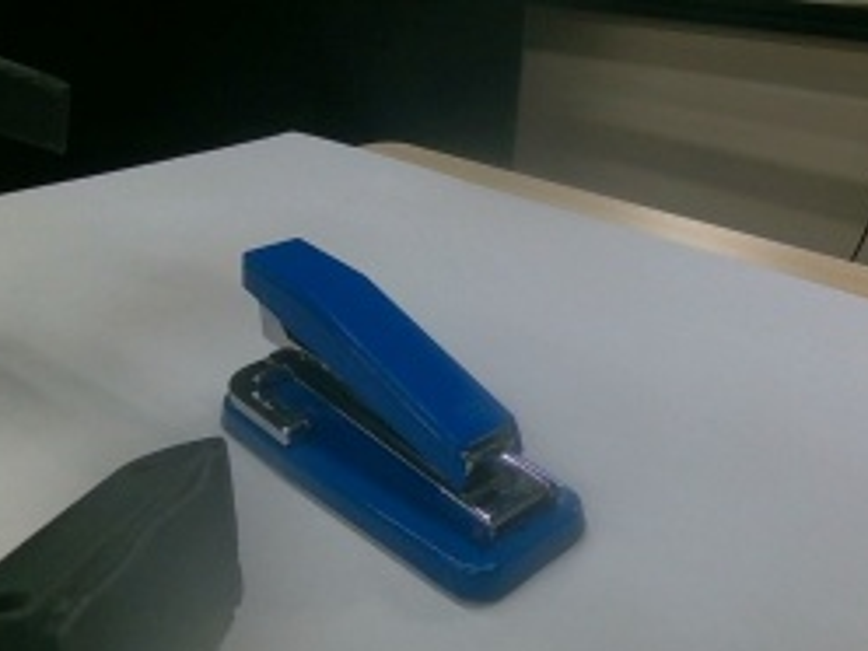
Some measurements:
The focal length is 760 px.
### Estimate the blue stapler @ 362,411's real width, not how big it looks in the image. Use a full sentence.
The physical width of the blue stapler @ 362,411 comes out to 58 millimeters.

